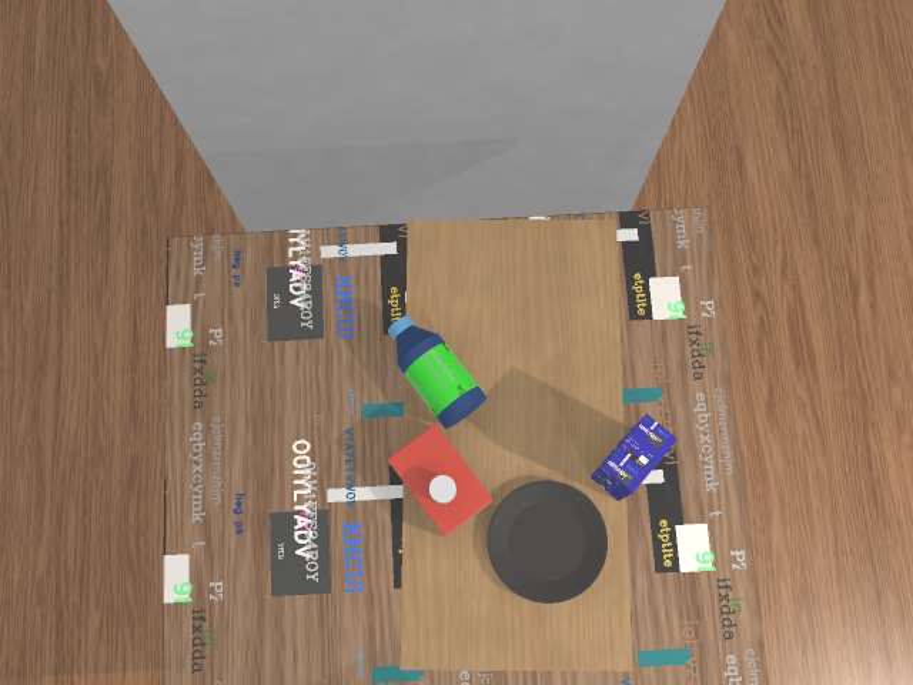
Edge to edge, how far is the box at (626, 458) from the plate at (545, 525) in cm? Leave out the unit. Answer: 2
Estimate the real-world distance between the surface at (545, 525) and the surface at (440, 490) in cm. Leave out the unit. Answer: 14
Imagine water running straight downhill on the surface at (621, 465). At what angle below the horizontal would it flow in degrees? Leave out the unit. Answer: 0
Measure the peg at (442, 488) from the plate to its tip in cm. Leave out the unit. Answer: 2
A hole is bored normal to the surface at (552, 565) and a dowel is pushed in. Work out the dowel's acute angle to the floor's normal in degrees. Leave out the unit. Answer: 0
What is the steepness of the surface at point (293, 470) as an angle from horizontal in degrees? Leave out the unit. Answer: 0
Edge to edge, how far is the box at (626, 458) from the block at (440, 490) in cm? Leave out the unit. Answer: 11
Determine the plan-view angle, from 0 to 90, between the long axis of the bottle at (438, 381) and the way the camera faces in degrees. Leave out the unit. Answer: 36
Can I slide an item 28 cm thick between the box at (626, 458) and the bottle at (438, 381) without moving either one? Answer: No
